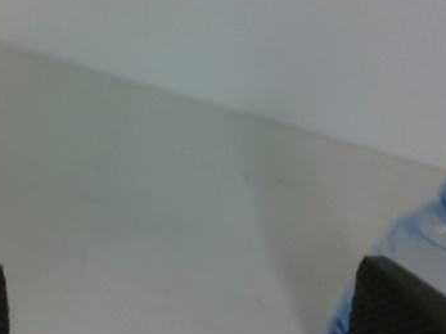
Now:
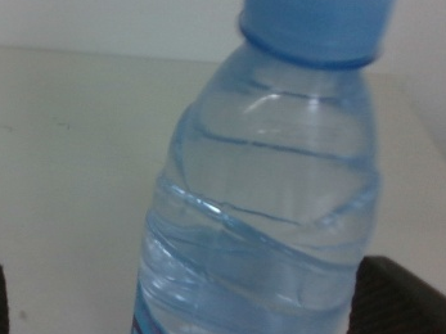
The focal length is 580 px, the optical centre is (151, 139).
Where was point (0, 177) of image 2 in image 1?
[243, 204]
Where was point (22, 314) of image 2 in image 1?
[256, 295]
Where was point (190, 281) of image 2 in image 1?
hidden
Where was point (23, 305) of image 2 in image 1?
[257, 290]
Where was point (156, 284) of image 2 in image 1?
hidden
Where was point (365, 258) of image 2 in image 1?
on the gripper
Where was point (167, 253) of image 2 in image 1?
hidden
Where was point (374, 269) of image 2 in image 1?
on the gripper
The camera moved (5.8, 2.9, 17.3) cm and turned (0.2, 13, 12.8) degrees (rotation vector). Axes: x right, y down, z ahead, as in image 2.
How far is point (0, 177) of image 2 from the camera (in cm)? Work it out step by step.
Match in image 1: (243, 204)
Lens distortion: small
Corrected for the turn = (243, 204) rotated by (-0.2, -13, -12.8) degrees = (124, 198)
Parallax in x = 124 - 0 = 124 px
Pixels from centre = 124 - 151 = -27 px
Depth = (focal length * move right - pixels from centre * move ahead) / parallax = (580 * 5.8 - (-27) * 17.3) / 124 = (3364 - (-467.1)) / 124 = 3831.1 / 124 = 30.9 cm
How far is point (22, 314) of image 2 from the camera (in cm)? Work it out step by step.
Match in image 1: (256, 295)
Lens distortion: small
Corrected for the turn = (256, 295) rotated by (-0.2, -13, -12.8) degrees = (156, 282)
Parallax in x = 156 - 22 = 134 px
Pixels from centre = 156 - 151 = 5 px
Depth = (focal length * move right - pixels from centre * move ahead) / parallax = (580 * 5.8 - 5 * 17.3) / 134 = (3364 - 86.5) / 134 = 3277.5 / 134 = 24.5 cm
